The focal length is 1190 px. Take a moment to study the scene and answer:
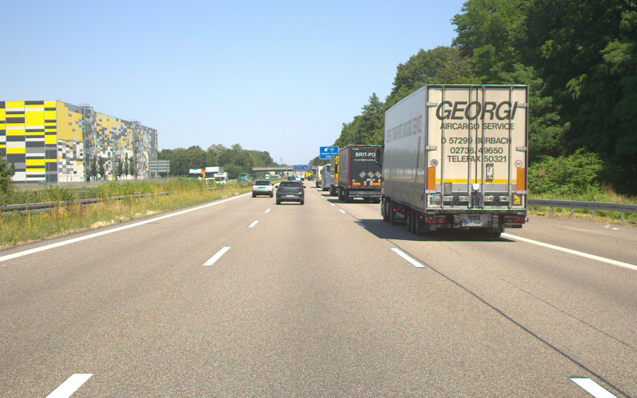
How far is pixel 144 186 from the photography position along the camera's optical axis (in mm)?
58476

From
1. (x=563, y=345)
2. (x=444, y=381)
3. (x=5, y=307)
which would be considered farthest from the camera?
(x=5, y=307)

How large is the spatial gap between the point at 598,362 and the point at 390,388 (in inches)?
89.4

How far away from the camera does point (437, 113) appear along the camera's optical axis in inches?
1147

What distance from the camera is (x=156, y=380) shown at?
8851 millimetres

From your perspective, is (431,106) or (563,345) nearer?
(563,345)

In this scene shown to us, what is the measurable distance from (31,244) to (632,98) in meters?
60.2

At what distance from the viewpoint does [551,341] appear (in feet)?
36.8

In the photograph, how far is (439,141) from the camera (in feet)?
94.5

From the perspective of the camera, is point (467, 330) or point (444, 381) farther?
point (467, 330)

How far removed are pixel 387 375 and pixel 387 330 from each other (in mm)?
2817

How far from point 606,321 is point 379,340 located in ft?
9.97

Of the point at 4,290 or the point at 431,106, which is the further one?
the point at 431,106

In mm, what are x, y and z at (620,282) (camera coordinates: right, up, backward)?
(4575, -1255, -17960)

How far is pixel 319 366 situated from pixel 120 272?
967cm

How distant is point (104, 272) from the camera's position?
62.0ft

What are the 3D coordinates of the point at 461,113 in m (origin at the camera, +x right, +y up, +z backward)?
(3.49, 2.06, -28.92)

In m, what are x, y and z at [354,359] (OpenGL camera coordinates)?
(0.30, -1.34, -9.97)

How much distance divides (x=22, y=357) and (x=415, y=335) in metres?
3.77

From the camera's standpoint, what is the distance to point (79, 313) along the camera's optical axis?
13.1 m

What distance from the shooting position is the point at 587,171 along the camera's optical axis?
77.1 meters

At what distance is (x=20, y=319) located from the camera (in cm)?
1243

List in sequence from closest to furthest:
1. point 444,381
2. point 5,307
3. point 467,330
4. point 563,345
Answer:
point 444,381 < point 563,345 < point 467,330 < point 5,307
